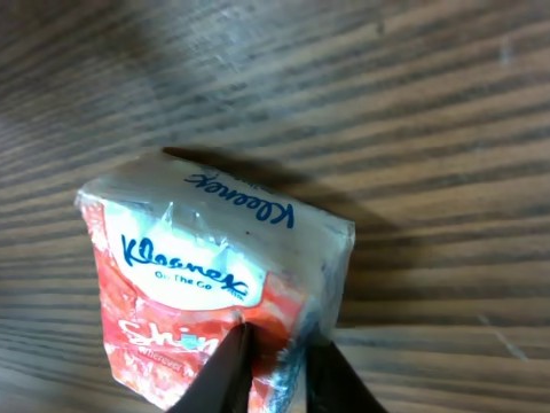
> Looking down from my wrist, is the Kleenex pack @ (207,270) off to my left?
yes
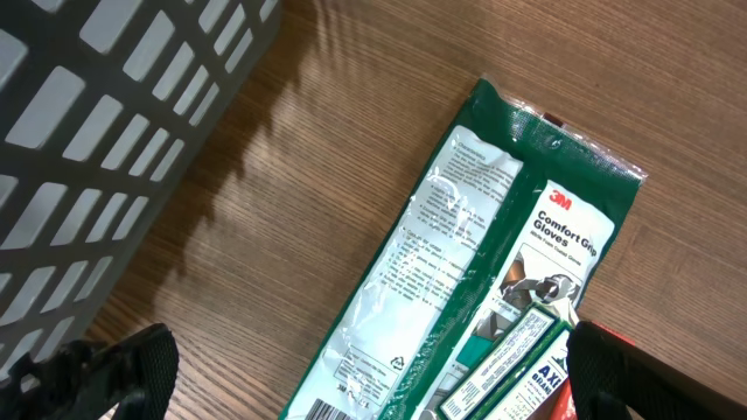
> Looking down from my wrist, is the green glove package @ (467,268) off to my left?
no
